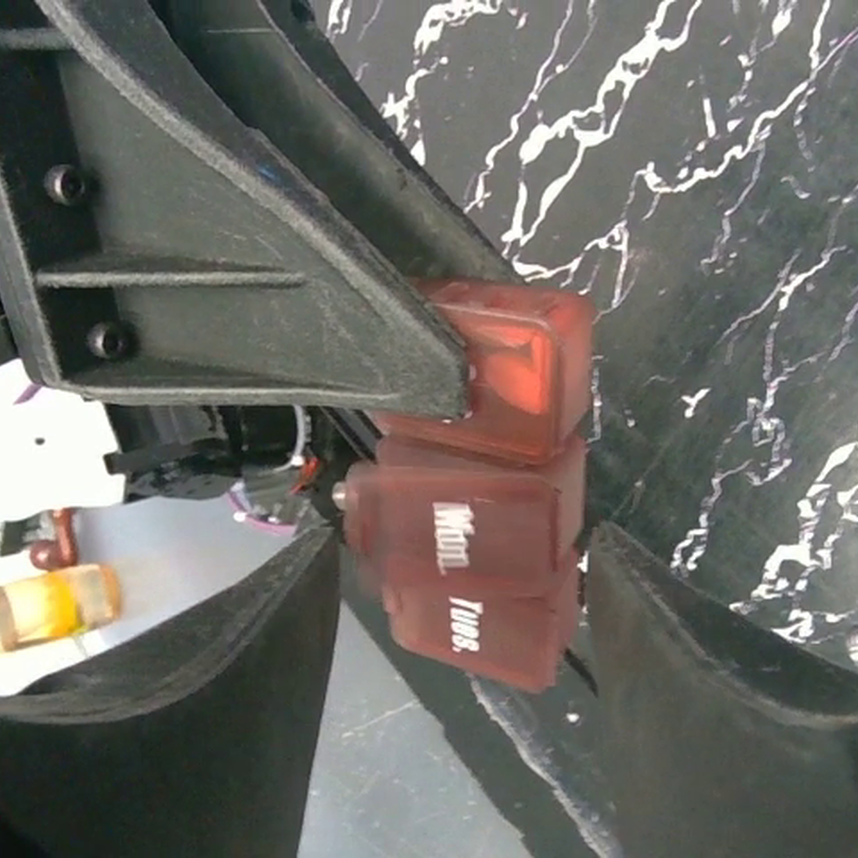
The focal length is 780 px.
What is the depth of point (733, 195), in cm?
34.1
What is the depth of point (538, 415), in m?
0.137
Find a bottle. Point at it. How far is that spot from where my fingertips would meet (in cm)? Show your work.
Where the fingertips would meet: pixel (461, 536), depth ≈ 14.9 cm
Bottle: pixel (61, 603), depth ≈ 80.5 cm
Forward = object depth − fingertip depth = 80.5 − 14.9 = 65.6 cm
Right of the fingertips ≈ -42.6 cm
Down from the fingertips ≈ 15.5 cm
Distance = √(forward² + right² + down²) = √(65.6² + (-42.6)² + 15.5²) = 79.7 cm
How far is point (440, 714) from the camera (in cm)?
51.1
